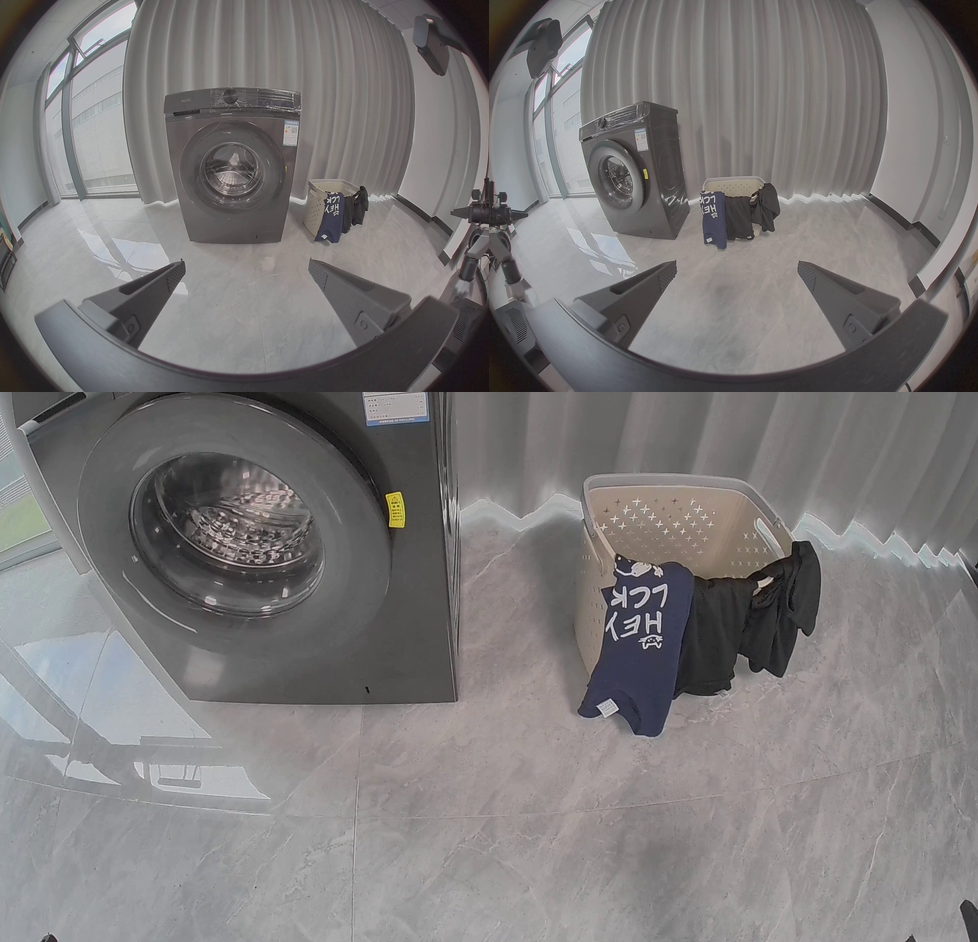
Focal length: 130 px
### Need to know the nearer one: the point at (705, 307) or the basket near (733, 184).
Going with the point at (705, 307).

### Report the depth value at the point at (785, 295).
20.2 inches, roughly.

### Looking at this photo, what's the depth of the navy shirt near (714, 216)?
Roughly 27.3 inches.

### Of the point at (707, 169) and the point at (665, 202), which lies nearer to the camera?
Pretty sure it's the point at (665, 202).

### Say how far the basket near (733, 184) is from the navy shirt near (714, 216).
Approximately 12.9 inches.

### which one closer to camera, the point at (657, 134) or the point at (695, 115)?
The point at (657, 134) is in front.

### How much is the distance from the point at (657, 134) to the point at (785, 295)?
I get 40.8 inches.

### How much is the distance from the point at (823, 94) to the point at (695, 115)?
It's about 45.1 inches.

